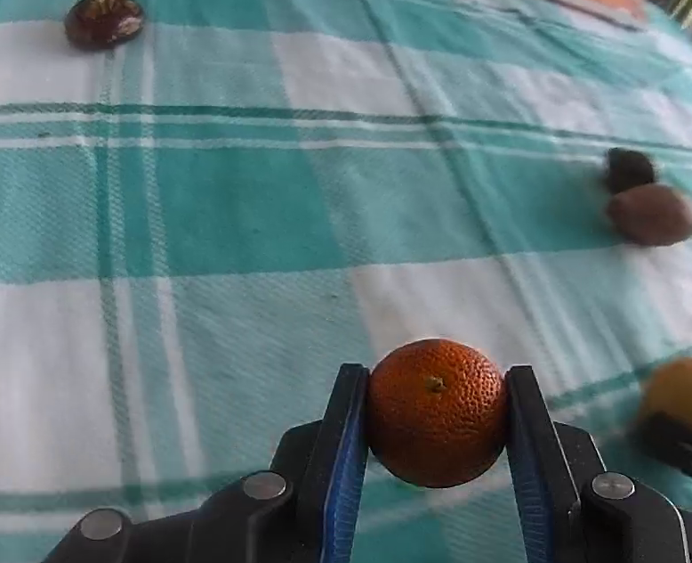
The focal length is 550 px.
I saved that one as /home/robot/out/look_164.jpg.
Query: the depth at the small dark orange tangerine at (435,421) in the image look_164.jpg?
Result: 10.5 centimeters
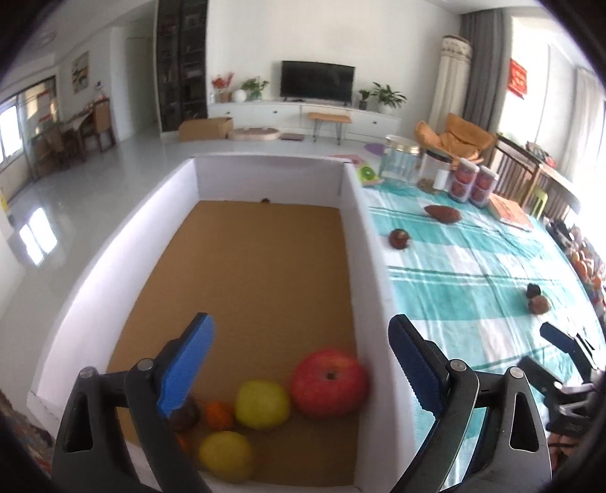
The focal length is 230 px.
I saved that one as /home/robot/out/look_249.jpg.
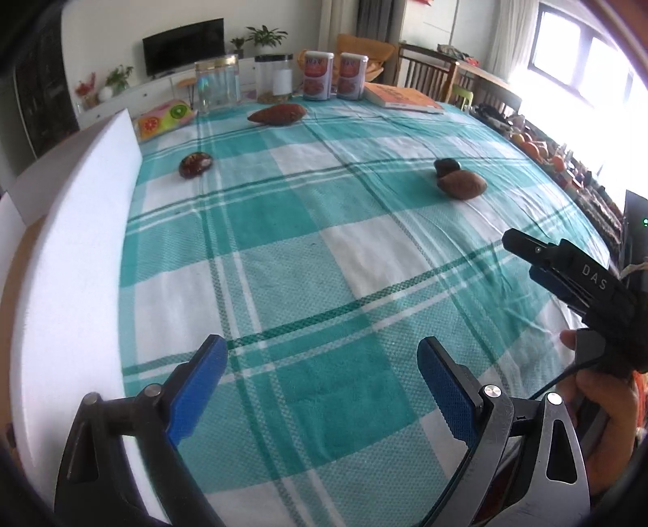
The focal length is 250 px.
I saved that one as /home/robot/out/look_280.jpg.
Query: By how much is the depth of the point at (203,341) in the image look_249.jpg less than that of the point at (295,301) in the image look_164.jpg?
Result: 12.1 centimeters
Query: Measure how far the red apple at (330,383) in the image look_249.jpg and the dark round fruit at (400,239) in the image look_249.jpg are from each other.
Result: 28.6 centimeters
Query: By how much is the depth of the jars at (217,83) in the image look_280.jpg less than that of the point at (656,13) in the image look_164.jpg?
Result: 31.6 centimeters
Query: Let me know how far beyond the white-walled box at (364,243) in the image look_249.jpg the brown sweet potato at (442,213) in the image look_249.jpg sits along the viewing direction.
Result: 19.9 centimeters
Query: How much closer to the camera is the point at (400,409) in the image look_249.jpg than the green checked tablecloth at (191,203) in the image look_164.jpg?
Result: 11.2 centimeters
